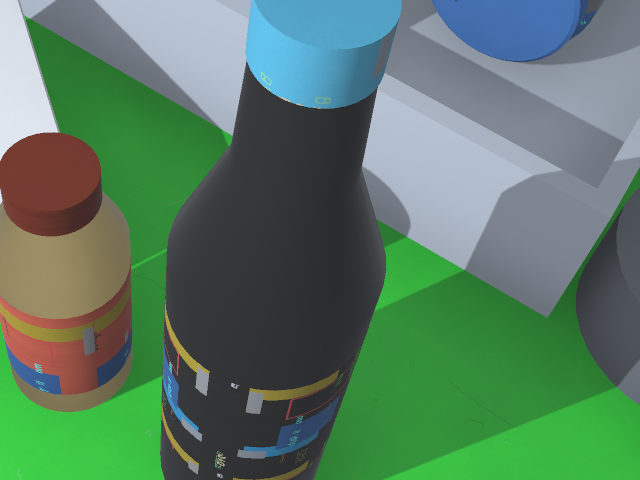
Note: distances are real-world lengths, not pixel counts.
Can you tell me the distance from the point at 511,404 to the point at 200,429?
156 mm

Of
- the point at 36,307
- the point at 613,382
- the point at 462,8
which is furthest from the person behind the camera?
the point at 462,8

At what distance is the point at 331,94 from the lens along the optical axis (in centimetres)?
20.7

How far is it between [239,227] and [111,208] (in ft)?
0.327

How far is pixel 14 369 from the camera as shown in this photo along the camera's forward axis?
383 mm

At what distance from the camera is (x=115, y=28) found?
473 millimetres

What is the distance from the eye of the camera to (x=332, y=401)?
31.0 cm

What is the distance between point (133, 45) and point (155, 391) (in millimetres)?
166

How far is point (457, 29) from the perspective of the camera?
0.522 m

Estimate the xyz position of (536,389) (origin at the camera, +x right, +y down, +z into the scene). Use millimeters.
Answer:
(90, 62, 427)

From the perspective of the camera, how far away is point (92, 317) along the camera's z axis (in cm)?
34.1

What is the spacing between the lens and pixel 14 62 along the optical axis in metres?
0.399

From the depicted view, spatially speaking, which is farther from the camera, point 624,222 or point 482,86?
point 482,86

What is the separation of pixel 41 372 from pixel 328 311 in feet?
0.492

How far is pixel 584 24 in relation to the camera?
0.501 meters

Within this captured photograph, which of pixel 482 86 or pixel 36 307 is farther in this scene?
pixel 482 86

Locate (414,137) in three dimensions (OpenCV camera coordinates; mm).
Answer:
(38, -41, 415)
